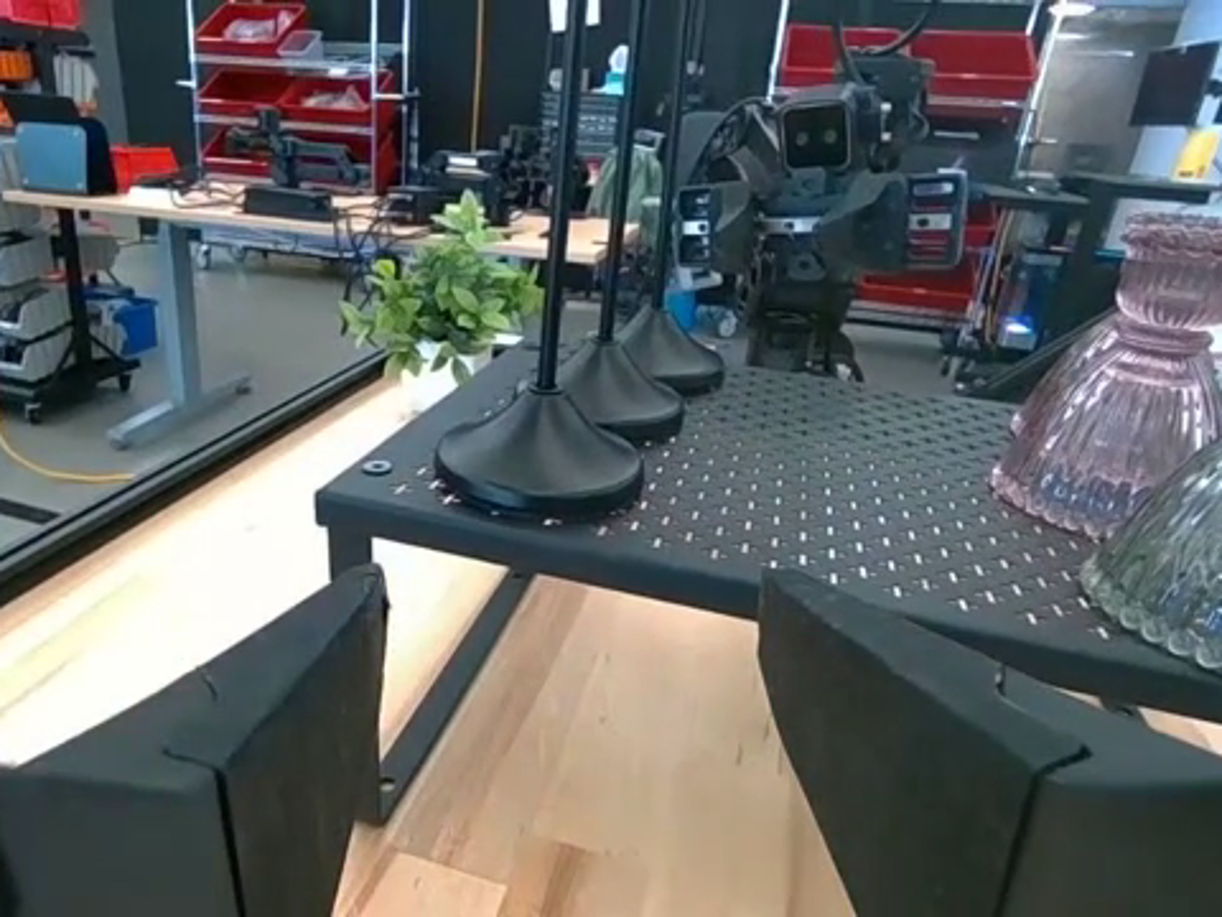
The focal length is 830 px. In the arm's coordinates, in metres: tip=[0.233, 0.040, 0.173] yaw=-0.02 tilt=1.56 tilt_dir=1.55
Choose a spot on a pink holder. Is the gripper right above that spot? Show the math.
Pink holder: at (1136, 383)
Where the gripper would land: below the picture
Offset right in the picture ≈ 0.187 m
Offset up in the picture ≈ 0.151 m
Picture right, in the arm's axes = (cos(yaw), sin(yaw)) = (cos(-0.02), sin(-0.02)) = (1.000, -0.020)
Picture up, in the arm's axes = (-sin(yaw), cos(yaw)) = (0.020, 1.000)
Move = offset right · picture right + offset up · picture up = 0.187 · (1.000, -0.020) + 0.151 · (0.020, 1.000) = (0.190, 0.147) m
Target = tip + move = (0.233, 0.040) + (0.190, 0.147) = (0.423, 0.187) m
Distance to move = √(0.190² + 0.147²) = 0.240 m
Lined up (within 0.02 m)? 0.240 ≥ 0.02, so no
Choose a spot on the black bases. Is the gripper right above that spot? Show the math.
Black bases: at (538, 459)
Where the gripper would land: below the picture
Offset right in the picture ≈ 0.003 m
Offset up in the picture ≈ 0.138 m
Picture right, in the arm's axes = (cos(yaw), sin(yaw)) = (cos(-0.02), sin(-0.02)) = (1.000, -0.020)
Picture up, in the arm's axes = (-sin(yaw), cos(yaw)) = (0.020, 1.000)
Move = offset right · picture right + offset up · picture up = 0.003 · (1.000, -0.020) + 0.138 · (0.020, 1.000) = (0.006, 0.138) m
Target = tip + move = (0.233, 0.040) + (0.006, 0.138) = (0.239, 0.178) m
Distance to move = √(0.006² + 0.138²) = 0.138 m
Lined up (within 0.02 m)? 0.138 ≥ 0.02, so no
